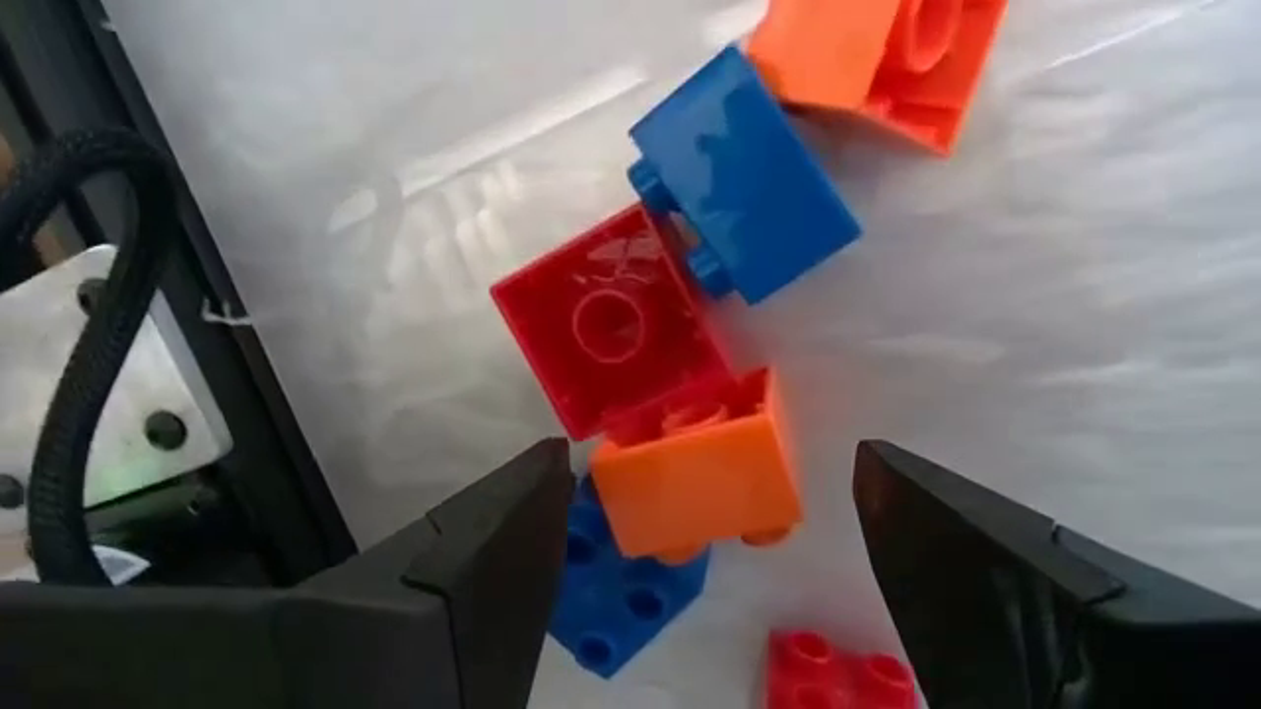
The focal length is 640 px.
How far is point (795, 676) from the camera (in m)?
0.126
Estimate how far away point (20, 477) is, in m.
0.147
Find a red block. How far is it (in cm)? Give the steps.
Position in the image: (601, 304)
Endpoints: (572, 240), (654, 404)
Size in the image = sqrt((654 - 572)^2 + (404 - 240)^2) = 183 px
Actual size: about 3.1 cm
Depth = focal length * actual size / size in the image = 640 * 3.1 / 183 = 10.8 cm
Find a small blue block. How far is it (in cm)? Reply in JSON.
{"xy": [623, 593], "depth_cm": 12.1}
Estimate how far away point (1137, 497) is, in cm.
11.5
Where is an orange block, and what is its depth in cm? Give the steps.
Position in the image: (698, 485)
Endpoints: (609, 516), (789, 447)
Size in the image = sqrt((789 - 609)^2 + (516 - 447)^2) = 193 px
Actual size: about 3.2 cm
Depth = focal length * actual size / size in the image = 640 * 3.2 / 193 = 10.6 cm
